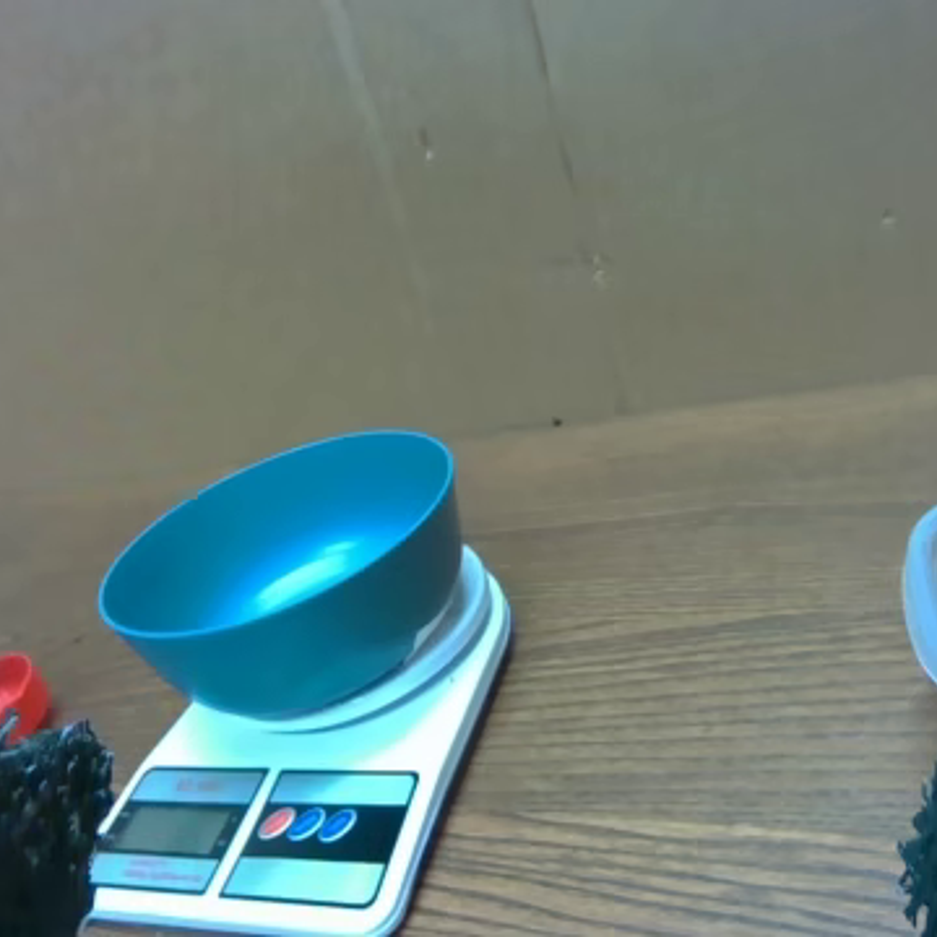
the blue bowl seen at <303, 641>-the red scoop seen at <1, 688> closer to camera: The blue bowl
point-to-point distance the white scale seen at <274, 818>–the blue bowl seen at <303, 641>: 3 inches
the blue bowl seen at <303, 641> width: 5 inches
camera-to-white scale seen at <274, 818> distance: 13 inches
